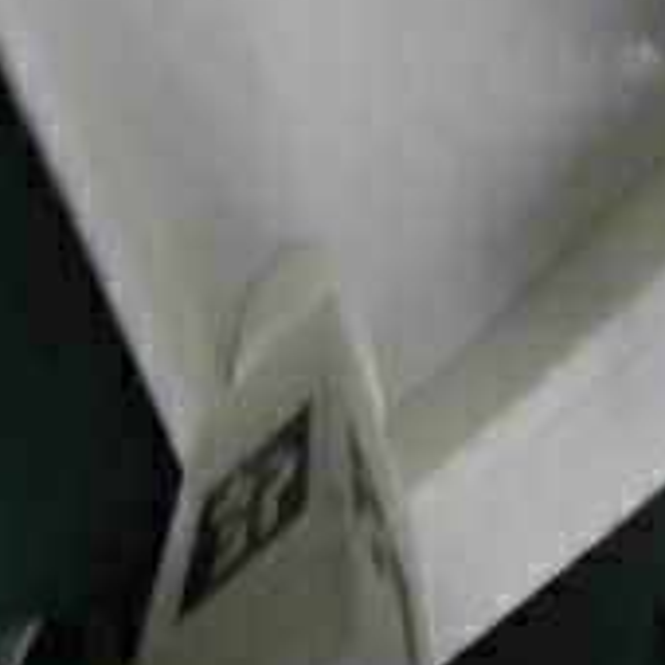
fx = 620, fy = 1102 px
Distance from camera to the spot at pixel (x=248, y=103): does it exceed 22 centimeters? Nope
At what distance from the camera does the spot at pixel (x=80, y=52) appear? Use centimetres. 13.6 centimeters
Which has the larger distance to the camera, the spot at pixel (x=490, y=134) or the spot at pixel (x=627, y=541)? The spot at pixel (x=627, y=541)
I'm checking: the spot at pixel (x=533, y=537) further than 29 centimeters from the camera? Nope
